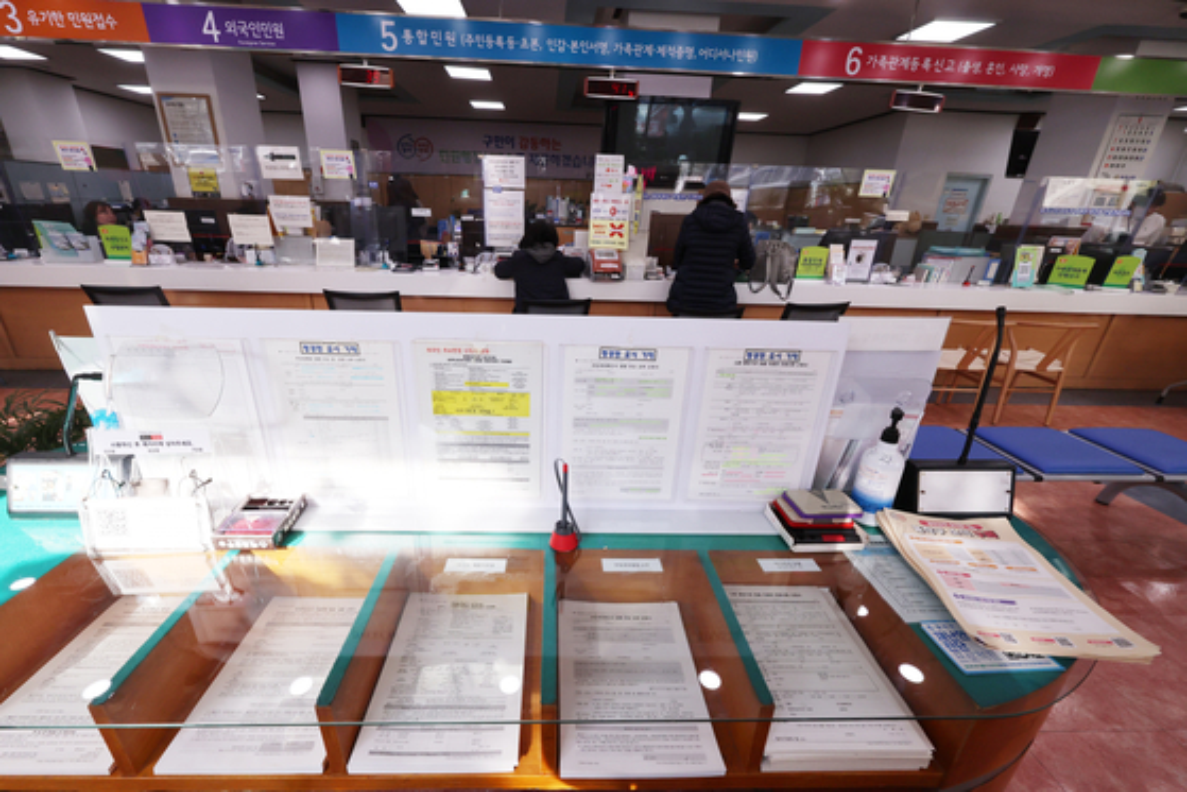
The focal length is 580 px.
Is distance camera to the printed korean document near 1009,589 smaller than 200 cm? Answer yes or no.
Yes.

What depth does the camera see the paper form near 822,680 at? Reply in plain English.
Measured from the camera, the paper form near 822,680 is 80.3 cm away.

Give me the depth of the hand sanitizer bottle near 880,472. Reply in plain English.
The camera sees the hand sanitizer bottle near 880,472 at a depth of 100.0 cm.

